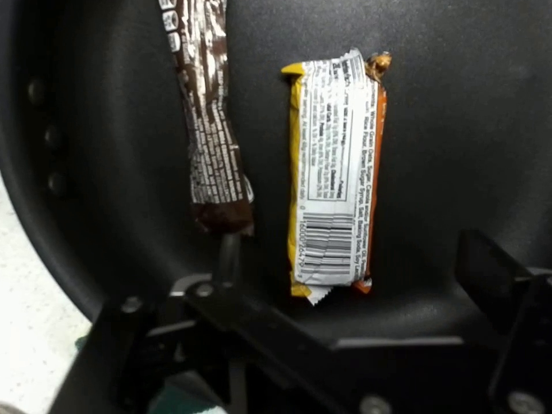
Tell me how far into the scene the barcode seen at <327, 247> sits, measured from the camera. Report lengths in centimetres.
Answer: 20.2
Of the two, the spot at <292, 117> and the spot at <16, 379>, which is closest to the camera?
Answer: spot at <292, 117>
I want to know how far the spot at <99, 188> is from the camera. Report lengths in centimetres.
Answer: 20.3
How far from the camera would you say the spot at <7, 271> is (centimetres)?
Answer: 24.5
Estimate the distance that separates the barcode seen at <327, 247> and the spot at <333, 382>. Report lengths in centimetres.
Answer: 12.9
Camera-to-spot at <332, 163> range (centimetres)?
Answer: 18.9
